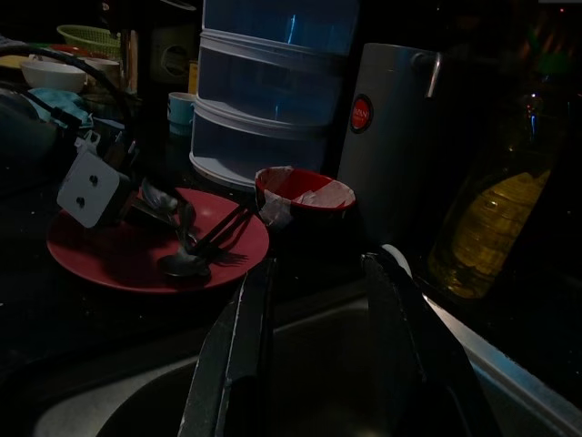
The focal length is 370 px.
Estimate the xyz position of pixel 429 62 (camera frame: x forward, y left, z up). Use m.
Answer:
(0.398, -0.151, 0.162)

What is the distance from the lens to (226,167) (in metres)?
0.621

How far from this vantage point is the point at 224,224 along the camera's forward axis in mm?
447

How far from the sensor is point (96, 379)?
10.83 inches

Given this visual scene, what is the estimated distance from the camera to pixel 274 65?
53.1cm

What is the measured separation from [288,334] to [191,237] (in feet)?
0.513

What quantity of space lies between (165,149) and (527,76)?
59.6 cm

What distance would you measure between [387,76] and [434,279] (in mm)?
261

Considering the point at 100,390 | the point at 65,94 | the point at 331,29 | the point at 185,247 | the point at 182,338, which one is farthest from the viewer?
the point at 65,94

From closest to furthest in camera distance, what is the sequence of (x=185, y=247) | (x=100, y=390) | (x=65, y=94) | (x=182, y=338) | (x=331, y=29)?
(x=100, y=390)
(x=182, y=338)
(x=185, y=247)
(x=331, y=29)
(x=65, y=94)

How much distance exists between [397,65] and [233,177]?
0.302 m

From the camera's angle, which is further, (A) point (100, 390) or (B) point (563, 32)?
(B) point (563, 32)

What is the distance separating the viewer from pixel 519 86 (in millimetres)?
373

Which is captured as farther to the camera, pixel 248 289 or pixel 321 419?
pixel 321 419

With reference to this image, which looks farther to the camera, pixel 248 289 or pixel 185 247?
pixel 185 247

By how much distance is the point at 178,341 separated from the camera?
0.322m

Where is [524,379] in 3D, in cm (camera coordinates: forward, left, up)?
(35.8, -23.0, -16.7)

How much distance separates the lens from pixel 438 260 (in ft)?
1.553

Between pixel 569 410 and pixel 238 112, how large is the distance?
1.765 ft

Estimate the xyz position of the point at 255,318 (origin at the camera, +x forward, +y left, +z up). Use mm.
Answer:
(79, 8, -23)

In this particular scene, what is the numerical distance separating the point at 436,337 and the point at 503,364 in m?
0.375

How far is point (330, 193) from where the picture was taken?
20.49 inches

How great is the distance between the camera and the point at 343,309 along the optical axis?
1.436ft
